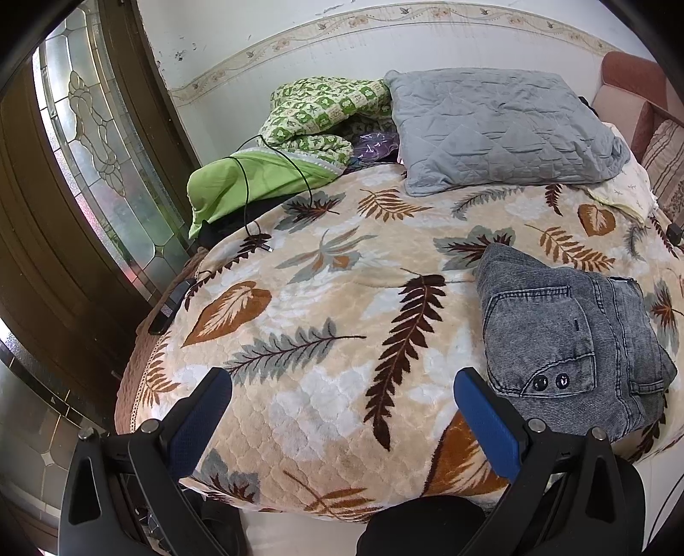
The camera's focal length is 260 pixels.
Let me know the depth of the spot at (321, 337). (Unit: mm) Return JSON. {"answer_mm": 314}
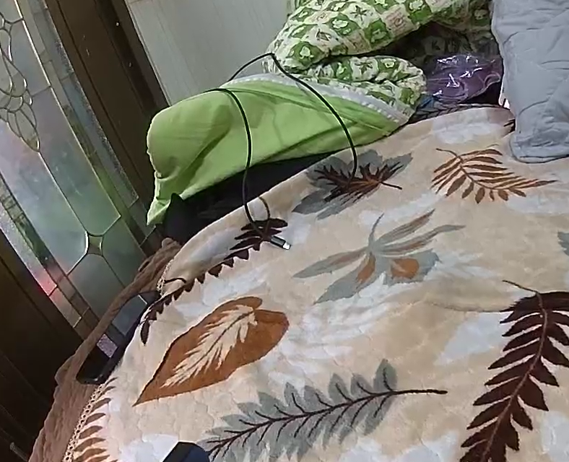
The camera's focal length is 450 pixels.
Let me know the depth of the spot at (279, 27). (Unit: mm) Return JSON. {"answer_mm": 1061}
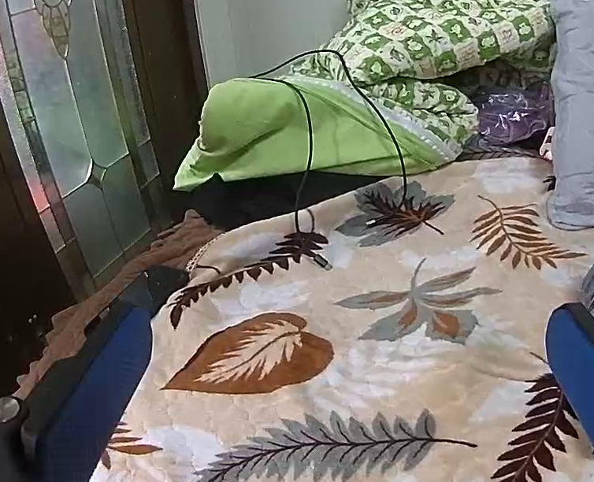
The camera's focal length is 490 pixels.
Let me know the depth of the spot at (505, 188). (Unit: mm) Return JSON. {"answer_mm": 685}
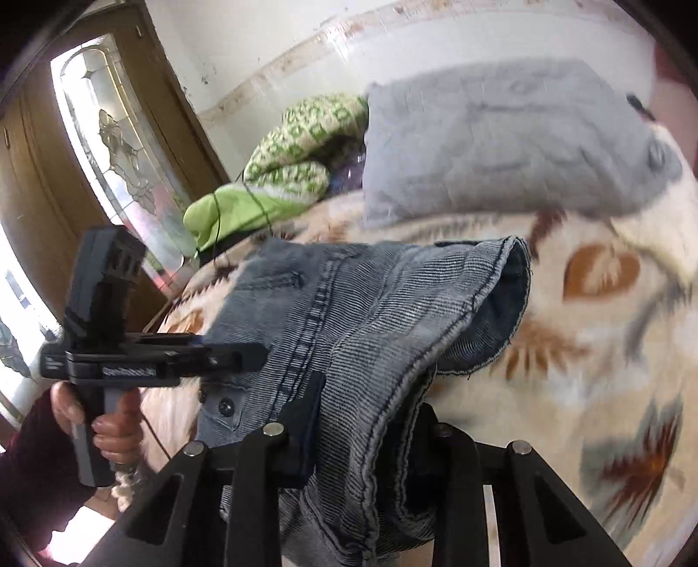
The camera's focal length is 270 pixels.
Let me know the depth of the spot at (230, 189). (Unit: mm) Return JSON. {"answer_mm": 595}
